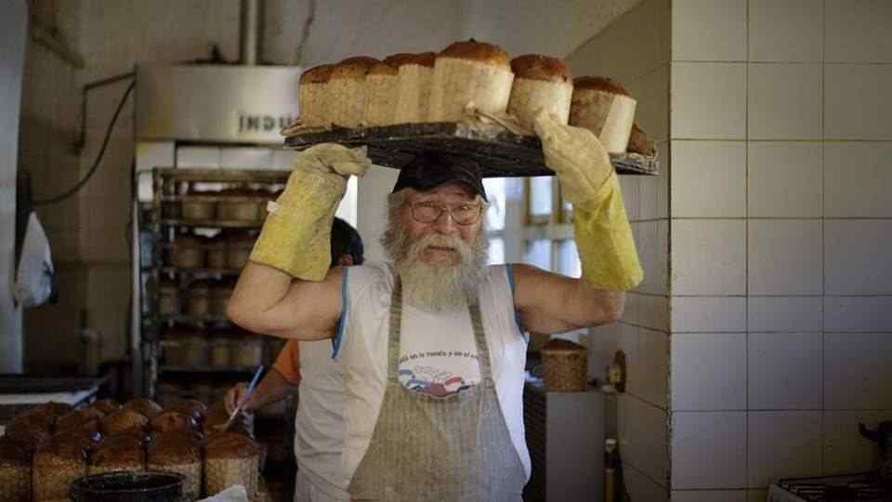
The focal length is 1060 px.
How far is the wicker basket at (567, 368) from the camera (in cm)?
405.5
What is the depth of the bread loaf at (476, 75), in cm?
205.5
